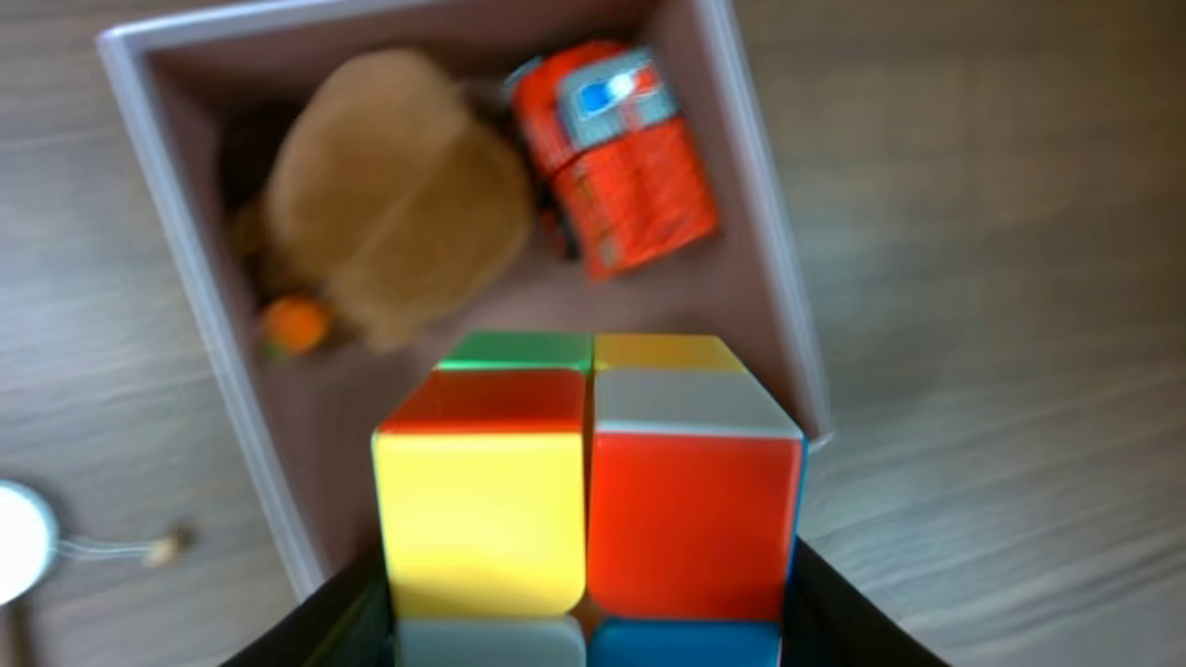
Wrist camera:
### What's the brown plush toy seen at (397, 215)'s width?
roughly 83 mm

